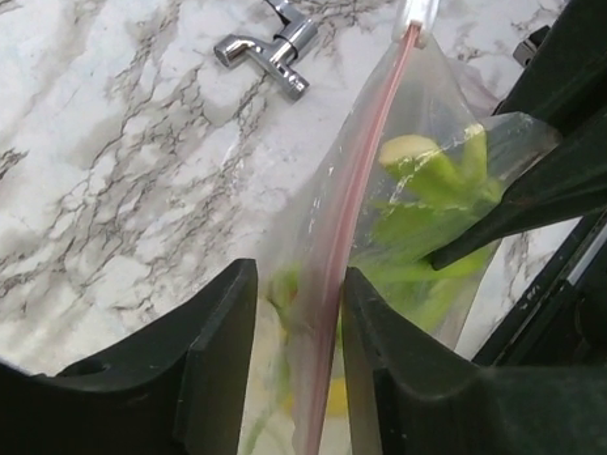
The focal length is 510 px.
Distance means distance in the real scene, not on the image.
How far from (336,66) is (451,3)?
0.530 feet

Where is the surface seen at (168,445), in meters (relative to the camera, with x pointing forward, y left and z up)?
(0.063, 0.016, -0.026)

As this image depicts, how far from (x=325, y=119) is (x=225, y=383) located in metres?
0.39

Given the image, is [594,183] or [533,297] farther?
[533,297]

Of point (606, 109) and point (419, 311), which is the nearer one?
point (606, 109)

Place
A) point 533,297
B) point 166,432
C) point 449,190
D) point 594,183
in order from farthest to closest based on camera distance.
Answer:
1. point 533,297
2. point 594,183
3. point 449,190
4. point 166,432

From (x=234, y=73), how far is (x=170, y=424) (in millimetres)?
415

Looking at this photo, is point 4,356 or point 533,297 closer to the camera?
point 4,356

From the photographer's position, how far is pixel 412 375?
0.236 feet

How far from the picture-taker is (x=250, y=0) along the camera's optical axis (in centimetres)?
46.0

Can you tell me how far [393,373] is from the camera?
72 millimetres

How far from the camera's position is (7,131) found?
384mm

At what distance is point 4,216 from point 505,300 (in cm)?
43.3

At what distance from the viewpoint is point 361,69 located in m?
0.48

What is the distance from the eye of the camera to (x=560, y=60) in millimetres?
152

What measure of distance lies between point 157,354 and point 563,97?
0.459 ft

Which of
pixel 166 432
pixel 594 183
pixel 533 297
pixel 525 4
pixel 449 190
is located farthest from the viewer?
pixel 525 4

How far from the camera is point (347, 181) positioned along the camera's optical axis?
0.460ft

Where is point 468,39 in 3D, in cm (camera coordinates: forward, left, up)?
(52.7, -17.4, 19.7)

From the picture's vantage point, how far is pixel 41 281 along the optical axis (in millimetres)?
374

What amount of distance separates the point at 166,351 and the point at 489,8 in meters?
0.57

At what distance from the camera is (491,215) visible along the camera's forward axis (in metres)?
0.17

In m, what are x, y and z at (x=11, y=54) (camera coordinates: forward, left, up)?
(0.394, 0.225, 0.134)
